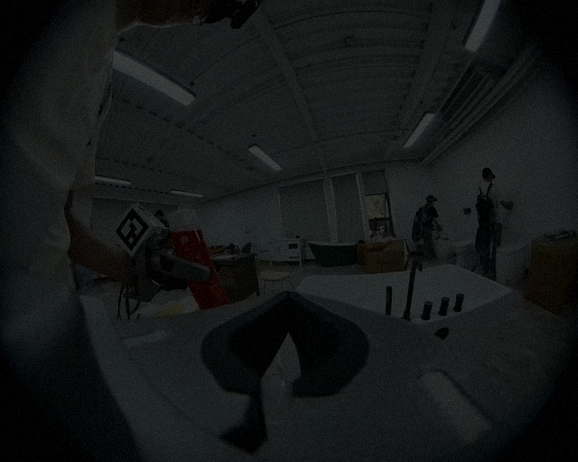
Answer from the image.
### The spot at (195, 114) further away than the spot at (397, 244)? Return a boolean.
false

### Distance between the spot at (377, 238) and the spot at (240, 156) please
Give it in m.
3.43

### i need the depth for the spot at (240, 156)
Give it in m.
2.82

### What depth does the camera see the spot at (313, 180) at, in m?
3.99

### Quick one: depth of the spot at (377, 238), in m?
2.45

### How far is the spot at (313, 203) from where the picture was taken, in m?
4.00

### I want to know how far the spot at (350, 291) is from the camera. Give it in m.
0.94

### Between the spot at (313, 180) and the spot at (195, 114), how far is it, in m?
3.33

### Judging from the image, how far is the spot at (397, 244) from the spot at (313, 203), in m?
2.49

